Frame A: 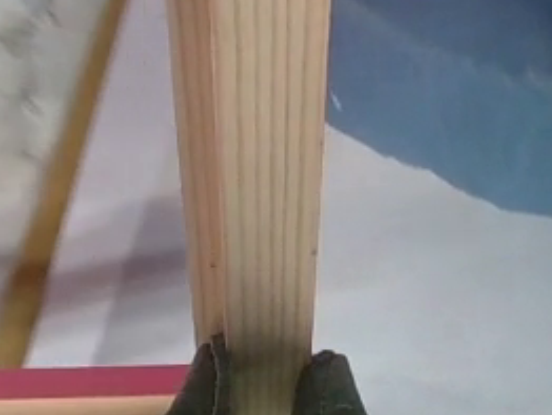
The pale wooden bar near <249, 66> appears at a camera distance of 99 millimetres.
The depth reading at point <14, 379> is 172 millimetres.
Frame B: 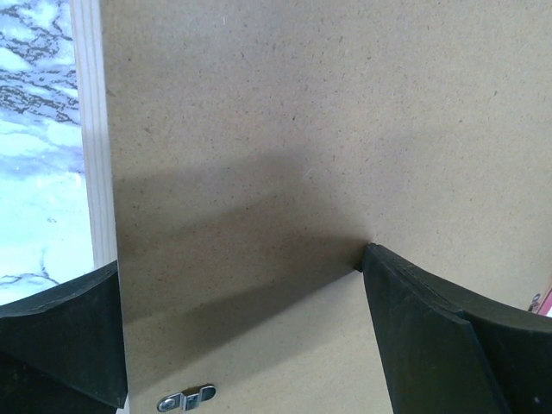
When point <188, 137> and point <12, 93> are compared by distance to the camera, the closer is point <188, 137>.
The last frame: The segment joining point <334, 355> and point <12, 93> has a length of 179 millimetres.
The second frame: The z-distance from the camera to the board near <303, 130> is 111 millimetres.
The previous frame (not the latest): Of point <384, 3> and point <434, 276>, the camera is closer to point <384, 3>.
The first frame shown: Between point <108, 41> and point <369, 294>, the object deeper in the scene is point <369, 294>.
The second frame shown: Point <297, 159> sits 113 millimetres from the camera.
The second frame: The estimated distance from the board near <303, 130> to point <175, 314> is 75 millimetres.
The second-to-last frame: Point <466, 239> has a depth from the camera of 210 millimetres.
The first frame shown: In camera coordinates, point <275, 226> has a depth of 113 millimetres.
